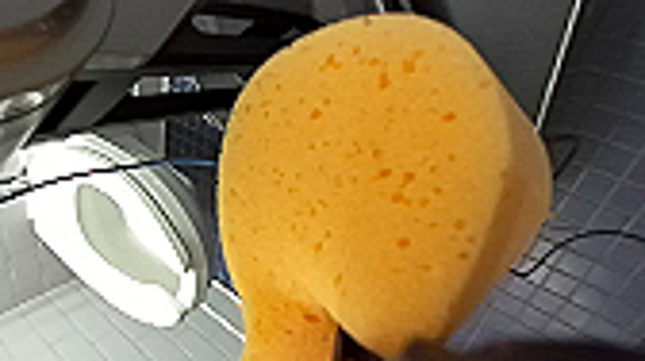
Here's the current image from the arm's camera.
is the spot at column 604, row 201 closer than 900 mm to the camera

Yep

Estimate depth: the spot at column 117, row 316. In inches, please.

45.9 in

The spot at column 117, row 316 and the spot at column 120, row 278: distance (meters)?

0.470 m

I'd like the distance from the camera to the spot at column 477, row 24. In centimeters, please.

37.2 cm

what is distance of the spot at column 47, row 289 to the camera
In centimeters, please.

117.2 cm

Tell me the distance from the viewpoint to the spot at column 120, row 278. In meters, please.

0.817 m

